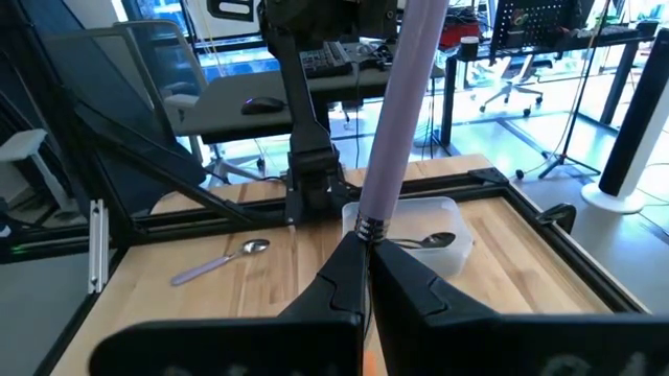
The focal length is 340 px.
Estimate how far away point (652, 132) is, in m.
1.710
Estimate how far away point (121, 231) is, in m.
0.608
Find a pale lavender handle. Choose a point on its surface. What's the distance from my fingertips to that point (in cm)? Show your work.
Where the fingertips would meet: at (374, 244), depth ≈ 10.9 cm
Pale lavender handle: at (412, 90), depth ≈ 9.1 cm
Ahead = object depth − fingertip depth = 9.1 − 10.9 = -1.8 cm
Right of the fingertips ≈ 0.9 cm
Down from the fingertips ≈ -4.5 cm
Distance = √(ahead² + right² + down²) = √((-1.8)² + 0.9² + (-4.5)²) = 4.9 cm
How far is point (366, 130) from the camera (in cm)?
307.5
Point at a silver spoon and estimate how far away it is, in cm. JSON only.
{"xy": [254, 245], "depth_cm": 60.1}
